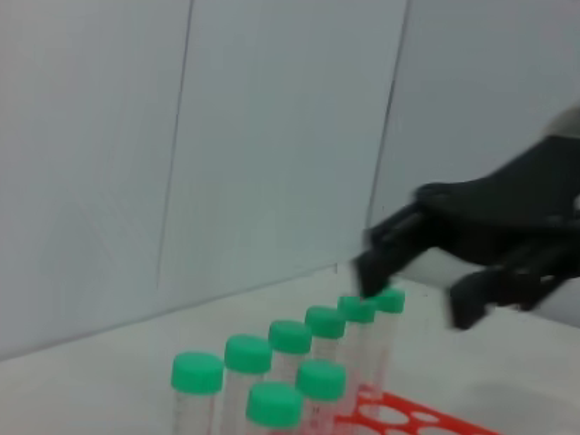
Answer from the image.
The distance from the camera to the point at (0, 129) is 54 centimeters.
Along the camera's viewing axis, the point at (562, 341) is 87 centimeters out.
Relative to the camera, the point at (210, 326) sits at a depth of 73 centimeters.
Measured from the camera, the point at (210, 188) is 74 centimeters away.
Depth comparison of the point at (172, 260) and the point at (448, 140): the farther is the point at (448, 140).
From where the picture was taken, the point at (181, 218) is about 72 centimeters away.
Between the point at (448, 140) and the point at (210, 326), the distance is 38 centimeters.
